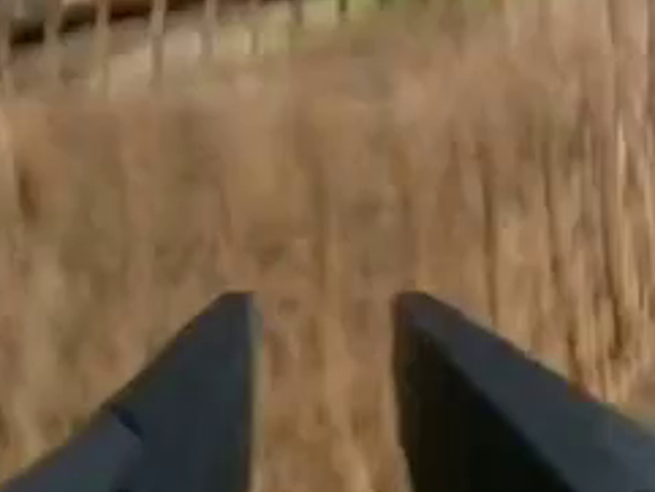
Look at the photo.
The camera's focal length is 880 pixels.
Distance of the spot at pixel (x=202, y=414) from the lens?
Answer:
2.9 in
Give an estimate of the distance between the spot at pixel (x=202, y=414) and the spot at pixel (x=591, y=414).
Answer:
1.3 in
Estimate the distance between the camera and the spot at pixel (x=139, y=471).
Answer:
2.6 in
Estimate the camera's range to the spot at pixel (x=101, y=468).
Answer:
2.5 in
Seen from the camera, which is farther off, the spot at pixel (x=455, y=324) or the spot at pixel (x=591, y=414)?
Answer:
the spot at pixel (x=455, y=324)
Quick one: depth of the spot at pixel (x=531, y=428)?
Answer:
2.9 in
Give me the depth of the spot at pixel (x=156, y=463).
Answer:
2.6 in
